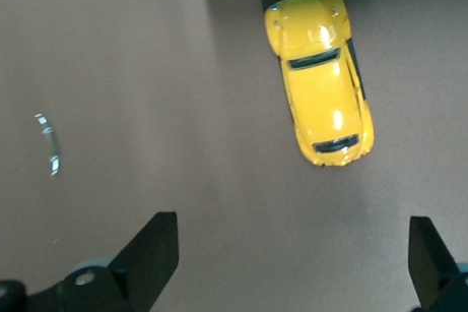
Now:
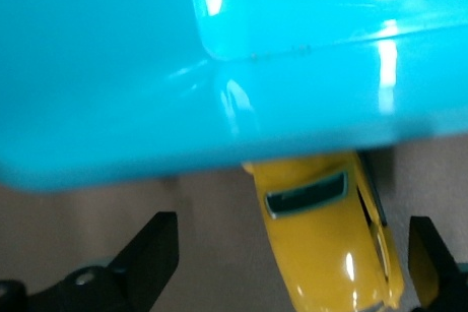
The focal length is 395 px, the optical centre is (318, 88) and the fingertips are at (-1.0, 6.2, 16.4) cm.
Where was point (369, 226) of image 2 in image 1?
[353, 86]
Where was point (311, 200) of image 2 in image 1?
[317, 61]
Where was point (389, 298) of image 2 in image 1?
[362, 137]
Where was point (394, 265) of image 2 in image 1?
[366, 113]
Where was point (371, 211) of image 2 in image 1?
[354, 78]
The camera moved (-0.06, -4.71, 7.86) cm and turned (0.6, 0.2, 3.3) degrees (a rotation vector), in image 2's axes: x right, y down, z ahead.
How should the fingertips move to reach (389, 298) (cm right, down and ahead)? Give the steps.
Match in image 1: (362, 137)
Lens distortion: small
With the camera's turn undone = (362, 137) rotated by (-0.6, -0.2, -3.3) degrees = (364, 139)
Parallax in y = 139 - 298 = -159 px
Pixels from centre = 139 - 88 = 51 px
Depth = (focal length * move down - pixels from centre * move ahead) / parallax = (395 * (-4.71) - 51 * 7.86) / (-159) = (-1860.45 - 400.86) / (-159) = -2261.31 / (-159) = 14.2 cm
Right of the camera = (x - centre x) * depth / focal length = (389 - 318) * 14.2 / 395 = 2.6 cm
Down from the camera = (y - centre y) * depth / focal length = (298 - 88) * 14.2 / 395 = 7.5 cm
Offset = (right, down, depth) - fingertips = (2.6, 7.5, 14.2) - (-1.0, 6.2, 16.4) = (3.6, 1.3, -2.2) cm
Between the fingers? maybe
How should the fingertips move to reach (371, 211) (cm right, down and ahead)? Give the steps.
Match in image 1: (354, 78)
Lens distortion: small
With the camera's turn undone = (354, 78) rotated by (-0.6, -0.2, -3.3) degrees = (352, 80)
Parallax in y = 80 - 211 = -131 px
Pixels from centre = 80 - 88 = -8 px
Depth = (focal length * move down - pixels from centre * move ahead) / parallax = (395 * (-4.71) - (-8) * 7.86) / (-131) = (-1860.45 - (-62.88)) / (-131) = -1797.57 / (-131) = 13.7 cm
Right of the camera = (x - centre x) * depth / focal length = (371 - 318) * 13.7 / 395 = 1.8 cm
Down from the camera = (y - centre y) * depth / focal length = (211 - 88) * 13.7 / 395 = 4.3 cm
Offset = (right, down, depth) - fingertips = (1.8, 4.3, 13.7) - (-1.0, 6.2, 16.4) = (2.8, -1.9, -2.7) cm
Between the fingers? no
